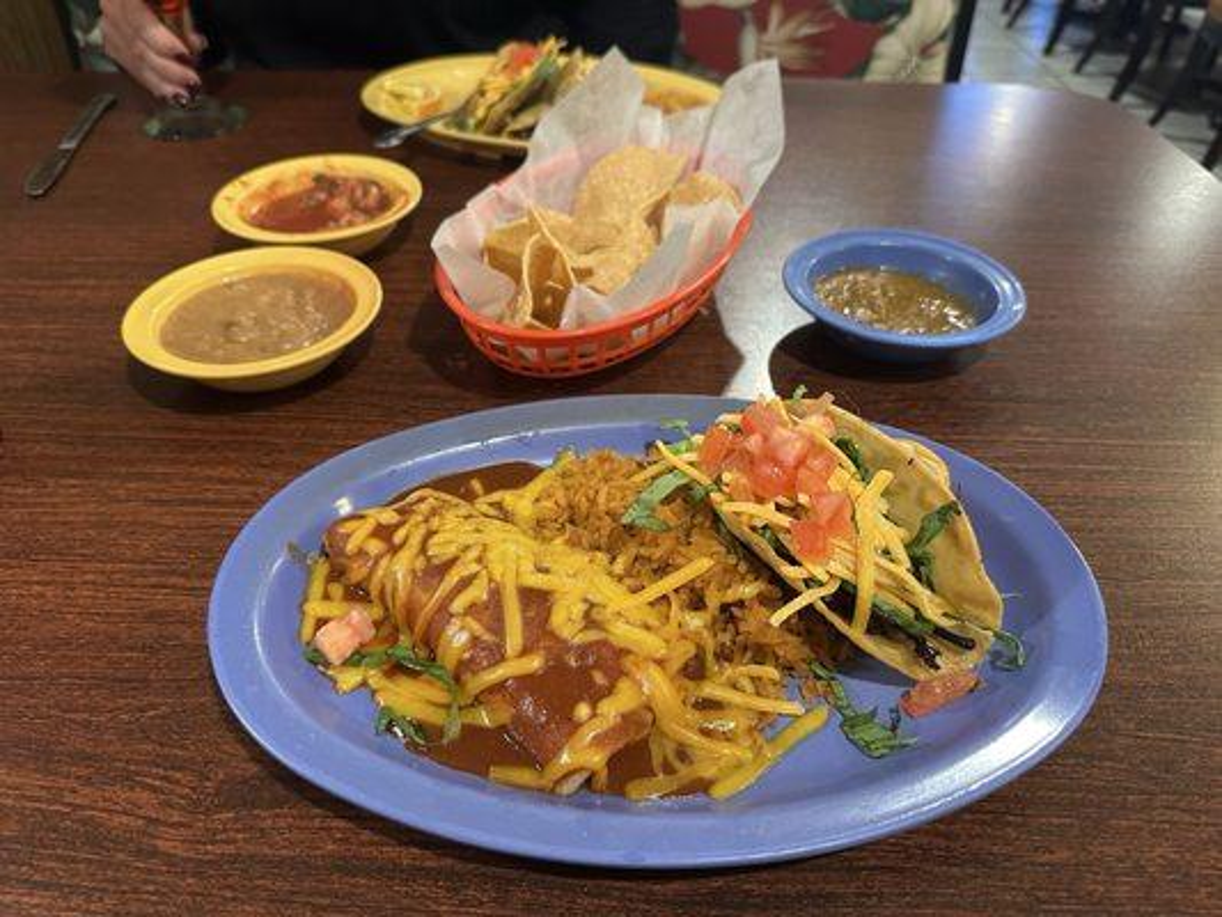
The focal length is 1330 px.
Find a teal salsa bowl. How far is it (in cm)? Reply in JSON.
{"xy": [915, 260], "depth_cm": 68.6}
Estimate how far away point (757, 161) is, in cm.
71.1
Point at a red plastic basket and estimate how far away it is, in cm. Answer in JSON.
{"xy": [592, 338], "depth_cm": 61.9}
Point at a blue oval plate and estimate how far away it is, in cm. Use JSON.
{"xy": [684, 824], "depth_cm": 45.8}
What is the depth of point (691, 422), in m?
0.59
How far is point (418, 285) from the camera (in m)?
0.73
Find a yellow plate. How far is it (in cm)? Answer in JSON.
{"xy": [466, 83], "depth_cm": 93.1}
